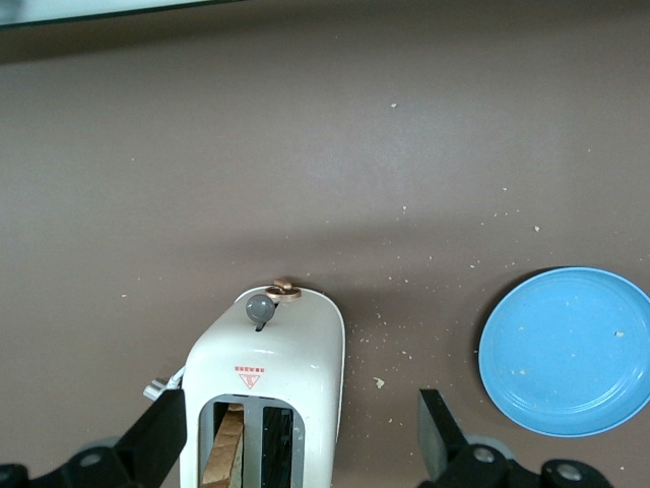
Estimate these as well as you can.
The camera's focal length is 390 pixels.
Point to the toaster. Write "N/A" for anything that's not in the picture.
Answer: column 285, row 356
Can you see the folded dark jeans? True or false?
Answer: False
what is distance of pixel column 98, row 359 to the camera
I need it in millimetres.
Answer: 500 millimeters
